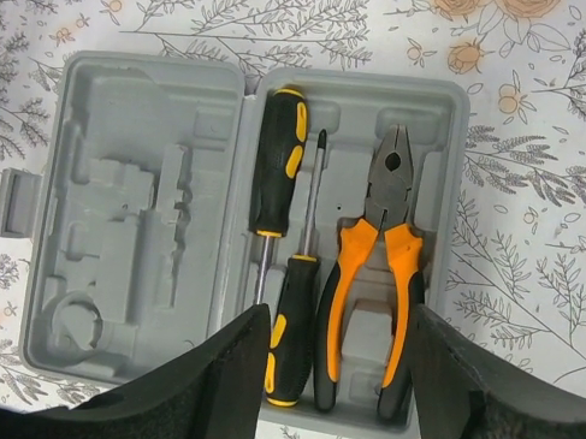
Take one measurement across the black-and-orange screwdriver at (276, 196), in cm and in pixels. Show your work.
Actual span: about 2.3 cm
Opposite edges: (251, 192), (291, 199)
Apparent span = sqrt((291 - 251)^2 + (199 - 192)^2) = 41 px
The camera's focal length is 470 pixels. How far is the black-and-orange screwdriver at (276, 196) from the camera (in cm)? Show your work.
Depth = focal length * actual span / apparent span = 470 * 2.3 / 41 = 26.4 cm
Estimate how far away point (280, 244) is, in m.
0.274
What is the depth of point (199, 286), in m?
0.289
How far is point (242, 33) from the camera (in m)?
0.299
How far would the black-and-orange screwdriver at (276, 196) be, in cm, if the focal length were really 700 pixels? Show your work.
Depth = focal length * actual span / apparent span = 700 * 2.3 / 41 = 39.3 cm
